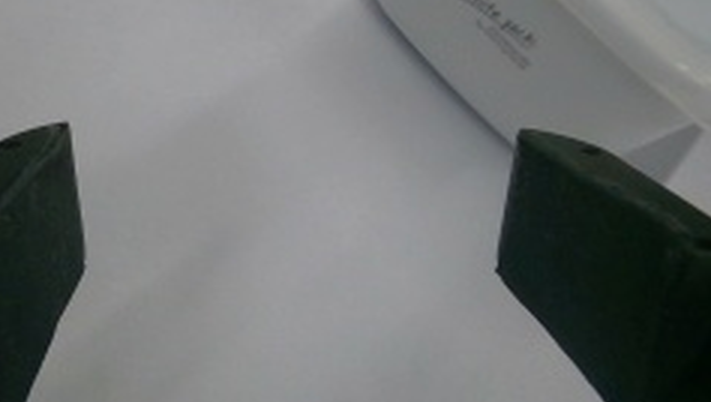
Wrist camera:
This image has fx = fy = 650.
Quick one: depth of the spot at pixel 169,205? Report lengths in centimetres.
Roughly 16.8 cm.

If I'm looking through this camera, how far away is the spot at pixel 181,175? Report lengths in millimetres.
Roughly 172 mm.

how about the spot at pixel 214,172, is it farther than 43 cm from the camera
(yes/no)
No.

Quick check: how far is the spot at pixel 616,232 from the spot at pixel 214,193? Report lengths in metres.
Around 0.111 m.

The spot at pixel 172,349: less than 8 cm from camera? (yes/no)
No.

